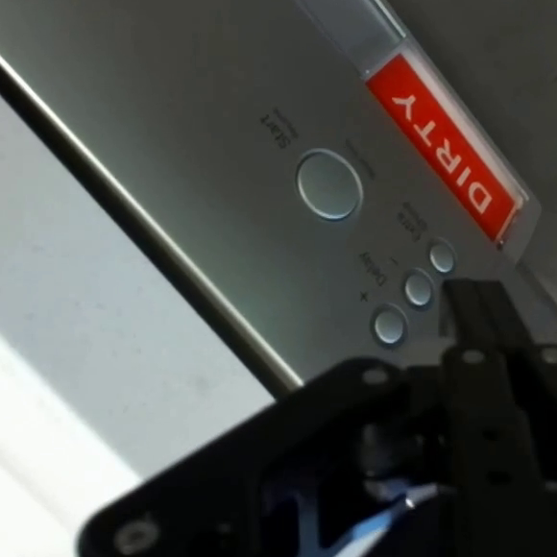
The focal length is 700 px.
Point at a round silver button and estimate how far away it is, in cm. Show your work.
Pixel: (328, 185)
Edges: (301, 159), (355, 213)
Size in pixels = sqrt((355 - 301)^2 + (213 - 159)^2) = 76 px
Actual size: about 2.2 cm
Depth = focal length * actual size / size in pixels = 700 * 2.2 / 76 = 20.3 cm
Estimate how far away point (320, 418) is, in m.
0.108
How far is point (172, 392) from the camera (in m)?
0.160
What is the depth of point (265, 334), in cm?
18.0
